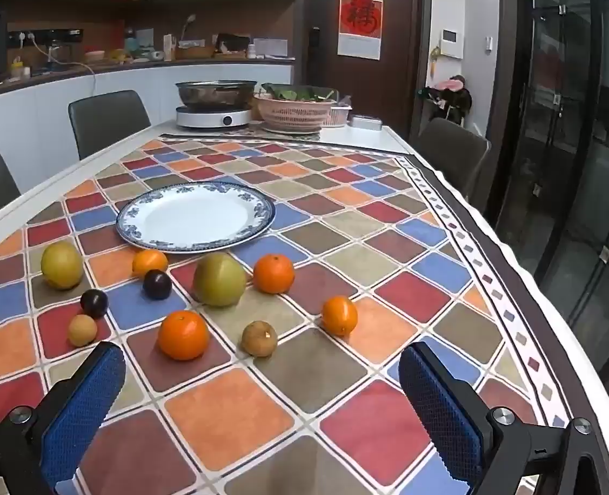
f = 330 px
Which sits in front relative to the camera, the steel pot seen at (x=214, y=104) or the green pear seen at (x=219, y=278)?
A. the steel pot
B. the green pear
B
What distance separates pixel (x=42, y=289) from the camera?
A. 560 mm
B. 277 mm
B
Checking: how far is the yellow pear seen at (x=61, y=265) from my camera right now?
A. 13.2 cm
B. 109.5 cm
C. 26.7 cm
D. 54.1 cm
C
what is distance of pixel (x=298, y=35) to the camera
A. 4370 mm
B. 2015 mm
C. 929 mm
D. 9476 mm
B
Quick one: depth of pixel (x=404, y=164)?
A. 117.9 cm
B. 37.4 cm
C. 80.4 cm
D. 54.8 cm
C
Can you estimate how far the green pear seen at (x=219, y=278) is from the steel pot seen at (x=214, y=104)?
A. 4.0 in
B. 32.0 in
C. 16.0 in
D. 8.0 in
B
